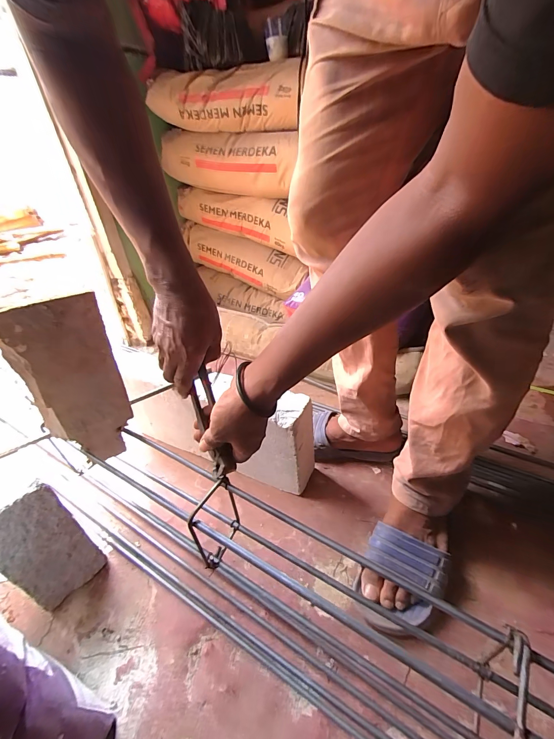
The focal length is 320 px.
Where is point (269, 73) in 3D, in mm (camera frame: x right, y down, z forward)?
(-21, -811, 875)

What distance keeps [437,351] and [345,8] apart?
384 millimetres

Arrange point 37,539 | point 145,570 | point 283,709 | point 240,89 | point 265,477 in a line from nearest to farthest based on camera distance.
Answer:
point 283,709
point 37,539
point 145,570
point 265,477
point 240,89

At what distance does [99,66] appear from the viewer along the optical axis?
977 millimetres

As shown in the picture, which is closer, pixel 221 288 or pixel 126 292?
pixel 126 292

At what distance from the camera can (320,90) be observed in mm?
376

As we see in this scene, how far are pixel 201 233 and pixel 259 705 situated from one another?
3.857 ft

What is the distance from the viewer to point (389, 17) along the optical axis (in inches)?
12.48

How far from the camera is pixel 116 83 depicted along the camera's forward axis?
1027 mm

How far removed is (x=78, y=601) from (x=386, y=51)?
840 millimetres

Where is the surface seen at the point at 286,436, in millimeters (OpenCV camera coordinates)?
(16, 108, 516)

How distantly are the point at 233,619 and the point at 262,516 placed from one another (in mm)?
160

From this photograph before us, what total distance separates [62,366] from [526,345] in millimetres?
528

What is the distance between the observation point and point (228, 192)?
3.613ft

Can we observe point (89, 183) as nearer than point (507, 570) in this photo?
No

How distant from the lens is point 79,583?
520mm

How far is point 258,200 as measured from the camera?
1.118 metres

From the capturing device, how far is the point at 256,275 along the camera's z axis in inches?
48.36

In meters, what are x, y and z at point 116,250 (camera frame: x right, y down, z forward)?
(-0.513, -0.379, 1.023)

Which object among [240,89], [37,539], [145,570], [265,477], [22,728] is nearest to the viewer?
[22,728]

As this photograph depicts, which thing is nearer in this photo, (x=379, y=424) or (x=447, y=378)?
(x=447, y=378)

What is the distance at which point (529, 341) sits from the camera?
12.89 inches

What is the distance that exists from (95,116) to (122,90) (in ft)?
0.591
